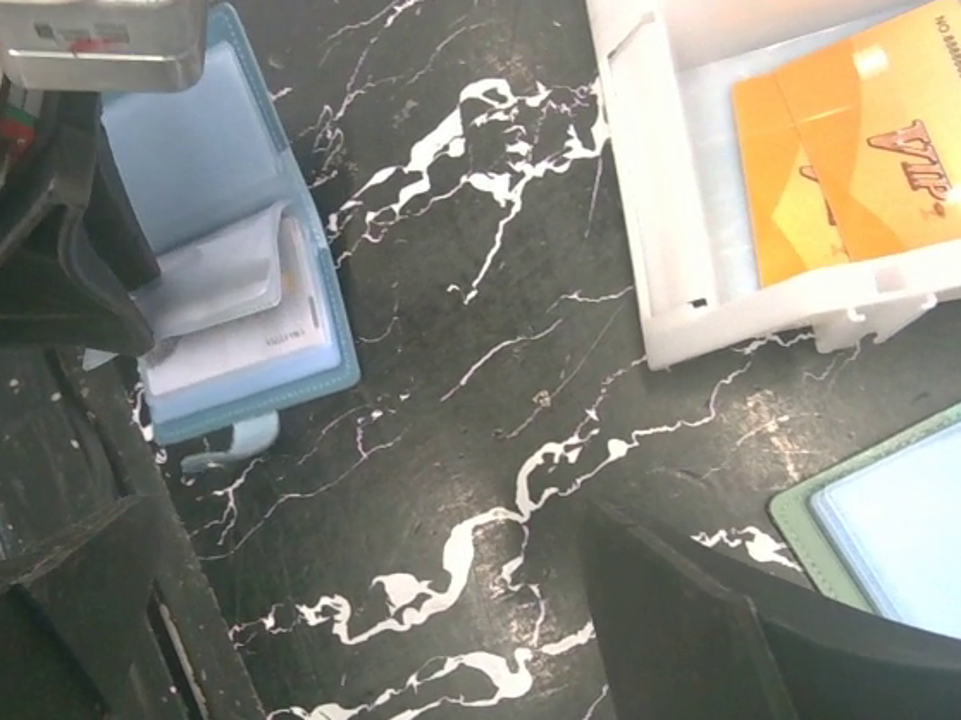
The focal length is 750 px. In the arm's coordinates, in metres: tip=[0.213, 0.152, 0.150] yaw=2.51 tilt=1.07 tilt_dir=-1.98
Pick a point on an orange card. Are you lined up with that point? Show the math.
Orange card: pixel (915, 148)
Spot straight below the gripper: (505, 518)
Error right in the picture ≈ 0.139 m
Error up in the picture ≈ 0.114 m
Picture right, in the arm's axes = (cos(yaw), sin(yaw)) = (cos(2.51), sin(2.51)) = (-0.807, 0.590)
Picture up, in the arm's axes = (-sin(yaw), cos(yaw)) = (-0.590, -0.807)
Move = error right · picture right + error up · picture up = 0.139 · (-0.807, 0.590) + 0.114 · (-0.590, -0.807) = (-0.179, -0.010) m
New position = tip + move = (0.213, 0.152) + (-0.179, -0.010) = (0.034, 0.142) m
Length of the move = √((-0.179)² + (-0.010)²) = 0.179 m
Lined up (within 0.02 m)? 0.179 ≥ 0.02, so no
